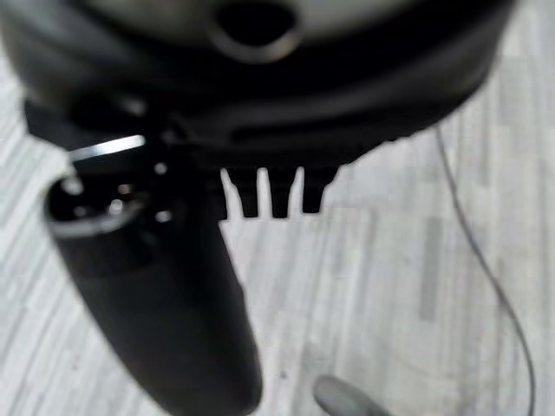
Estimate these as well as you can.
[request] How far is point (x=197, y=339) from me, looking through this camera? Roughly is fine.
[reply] 7cm
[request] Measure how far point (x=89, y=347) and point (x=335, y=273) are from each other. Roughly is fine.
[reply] 80cm
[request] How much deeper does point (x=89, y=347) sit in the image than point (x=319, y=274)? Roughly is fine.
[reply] 14cm
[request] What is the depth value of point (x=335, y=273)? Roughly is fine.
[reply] 68cm
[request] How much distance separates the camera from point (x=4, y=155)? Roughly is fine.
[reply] 141cm
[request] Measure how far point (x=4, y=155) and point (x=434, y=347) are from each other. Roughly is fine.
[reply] 211cm
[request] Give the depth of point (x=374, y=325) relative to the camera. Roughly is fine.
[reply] 61cm
